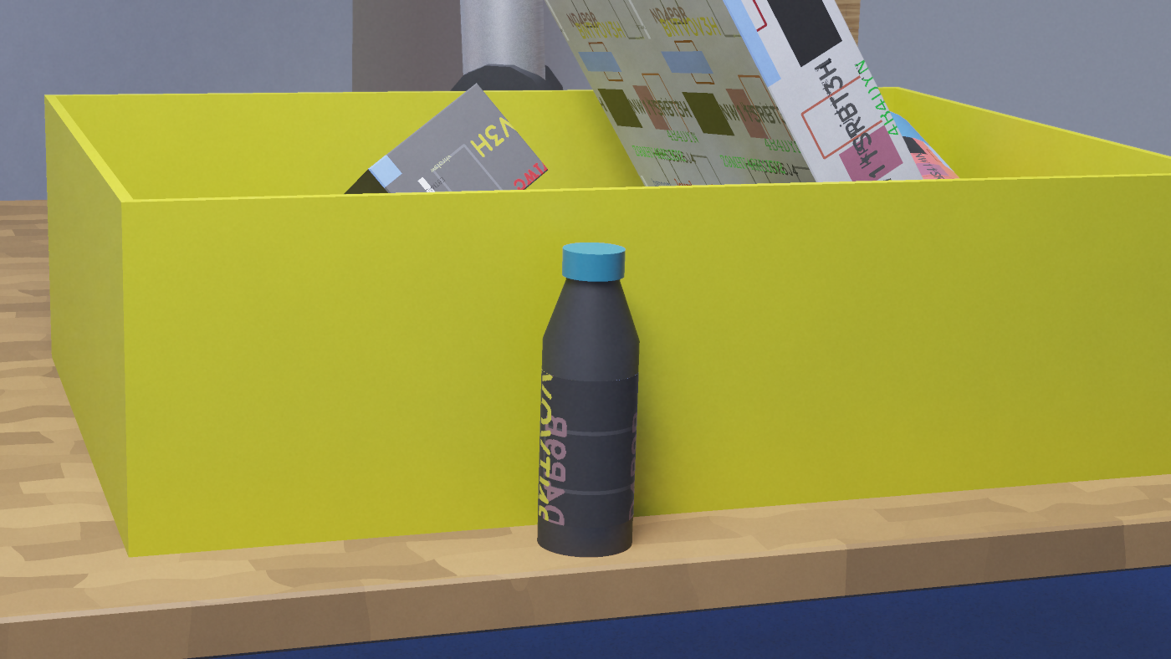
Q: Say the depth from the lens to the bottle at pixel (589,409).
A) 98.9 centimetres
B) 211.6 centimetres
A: A) 98.9 centimetres
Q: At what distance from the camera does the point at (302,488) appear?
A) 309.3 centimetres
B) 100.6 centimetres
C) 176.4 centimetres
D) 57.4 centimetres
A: B) 100.6 centimetres
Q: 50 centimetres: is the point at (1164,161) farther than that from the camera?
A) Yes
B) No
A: A) Yes
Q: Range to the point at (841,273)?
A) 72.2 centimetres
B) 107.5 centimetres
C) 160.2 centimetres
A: B) 107.5 centimetres
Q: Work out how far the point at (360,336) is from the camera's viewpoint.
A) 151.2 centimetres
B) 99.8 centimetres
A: B) 99.8 centimetres
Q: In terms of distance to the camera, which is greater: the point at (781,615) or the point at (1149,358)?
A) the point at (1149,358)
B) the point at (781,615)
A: B) the point at (781,615)
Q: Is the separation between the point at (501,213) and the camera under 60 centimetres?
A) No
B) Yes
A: A) No
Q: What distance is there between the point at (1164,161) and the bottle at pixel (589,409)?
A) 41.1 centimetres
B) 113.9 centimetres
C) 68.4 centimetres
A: A) 41.1 centimetres
